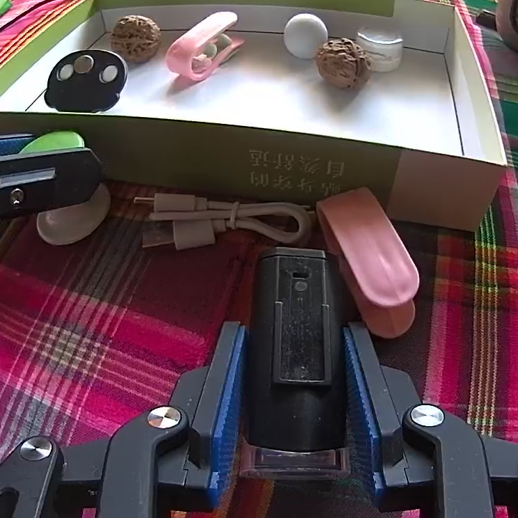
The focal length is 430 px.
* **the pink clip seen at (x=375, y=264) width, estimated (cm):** 2.0
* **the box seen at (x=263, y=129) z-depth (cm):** 13.7
